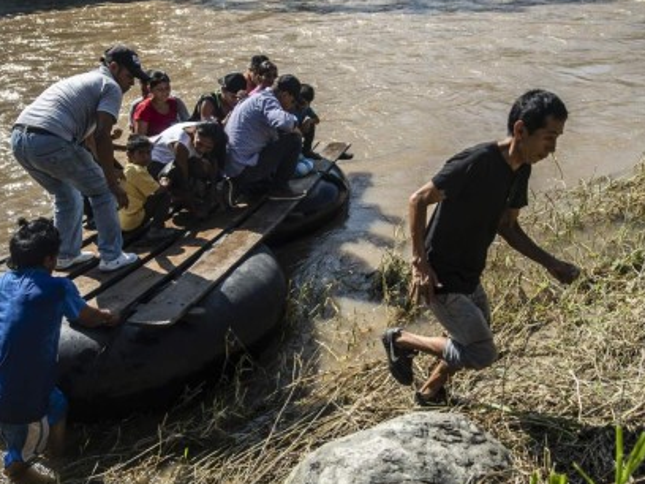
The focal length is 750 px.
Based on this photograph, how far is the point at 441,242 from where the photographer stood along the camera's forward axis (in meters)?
3.44

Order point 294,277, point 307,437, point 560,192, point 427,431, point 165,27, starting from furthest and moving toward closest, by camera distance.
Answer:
point 165,27
point 560,192
point 294,277
point 307,437
point 427,431

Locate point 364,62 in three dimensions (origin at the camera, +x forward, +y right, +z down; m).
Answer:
(12.14, 0.67, -2.88)

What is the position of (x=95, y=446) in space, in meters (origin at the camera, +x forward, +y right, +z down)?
(3.87, -1.19, 1.07)

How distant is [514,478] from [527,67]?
9647 mm

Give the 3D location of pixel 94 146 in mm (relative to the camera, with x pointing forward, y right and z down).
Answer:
(4457, -1378, -578)

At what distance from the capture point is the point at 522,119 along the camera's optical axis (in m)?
3.14

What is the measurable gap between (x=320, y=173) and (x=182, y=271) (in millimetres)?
2285

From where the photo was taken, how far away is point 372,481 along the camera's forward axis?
9.00 feet

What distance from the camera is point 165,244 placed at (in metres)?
5.09

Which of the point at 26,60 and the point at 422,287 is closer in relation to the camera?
the point at 422,287

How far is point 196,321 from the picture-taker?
164 inches

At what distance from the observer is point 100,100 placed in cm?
430

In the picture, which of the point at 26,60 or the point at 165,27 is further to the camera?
the point at 165,27

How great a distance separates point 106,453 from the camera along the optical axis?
3.79 meters

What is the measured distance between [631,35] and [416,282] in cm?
1148

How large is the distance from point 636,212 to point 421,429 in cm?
387

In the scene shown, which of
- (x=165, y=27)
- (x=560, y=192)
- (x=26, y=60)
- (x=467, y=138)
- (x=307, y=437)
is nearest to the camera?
(x=307, y=437)

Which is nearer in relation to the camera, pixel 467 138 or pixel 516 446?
pixel 516 446

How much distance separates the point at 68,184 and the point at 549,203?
4.22m

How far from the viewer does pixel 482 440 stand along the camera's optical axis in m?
3.03

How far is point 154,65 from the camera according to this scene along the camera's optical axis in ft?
39.4

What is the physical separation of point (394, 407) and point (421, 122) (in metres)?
6.04
